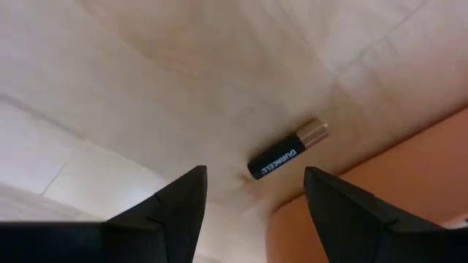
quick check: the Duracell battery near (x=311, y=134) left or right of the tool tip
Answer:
For the Duracell battery near (x=311, y=134), it's right.
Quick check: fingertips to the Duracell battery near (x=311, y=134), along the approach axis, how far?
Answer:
The Duracell battery near (x=311, y=134): 1 cm.
